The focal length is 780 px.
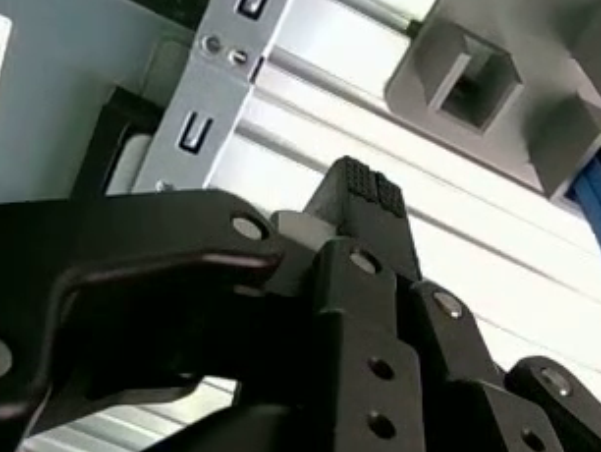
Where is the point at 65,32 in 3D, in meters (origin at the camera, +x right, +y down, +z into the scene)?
(-0.059, -0.049, 0.198)

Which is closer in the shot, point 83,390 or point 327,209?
point 83,390

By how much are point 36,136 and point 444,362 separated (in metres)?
0.14

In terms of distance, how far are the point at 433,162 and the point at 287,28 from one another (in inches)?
3.80

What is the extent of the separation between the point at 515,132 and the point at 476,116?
0.05 m

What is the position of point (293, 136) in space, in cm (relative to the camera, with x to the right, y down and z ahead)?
(-0.3, -4.3, 38.3)

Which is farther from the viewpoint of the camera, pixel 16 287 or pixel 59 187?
pixel 59 187

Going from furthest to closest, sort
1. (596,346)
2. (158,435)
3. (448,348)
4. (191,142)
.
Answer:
(158,435) > (596,346) > (191,142) > (448,348)

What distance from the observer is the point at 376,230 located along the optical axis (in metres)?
0.14

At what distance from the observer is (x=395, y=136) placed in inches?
14.95

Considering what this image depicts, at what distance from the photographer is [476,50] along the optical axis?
338mm

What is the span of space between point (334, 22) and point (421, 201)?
101 mm

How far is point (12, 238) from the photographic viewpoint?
0.09 meters

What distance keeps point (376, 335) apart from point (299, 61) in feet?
0.91

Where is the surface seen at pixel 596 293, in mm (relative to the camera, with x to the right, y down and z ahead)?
(161, 37, 419)

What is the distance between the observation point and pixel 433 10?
343mm

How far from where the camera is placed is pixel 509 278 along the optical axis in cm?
41.7

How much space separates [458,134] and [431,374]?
27.2cm

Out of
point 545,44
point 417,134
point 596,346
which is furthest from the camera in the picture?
point 596,346

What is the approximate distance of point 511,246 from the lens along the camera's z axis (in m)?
0.41

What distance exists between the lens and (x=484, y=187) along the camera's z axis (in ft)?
1.28

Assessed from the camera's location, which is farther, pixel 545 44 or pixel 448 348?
pixel 545 44

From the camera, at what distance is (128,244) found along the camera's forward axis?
0.321 ft
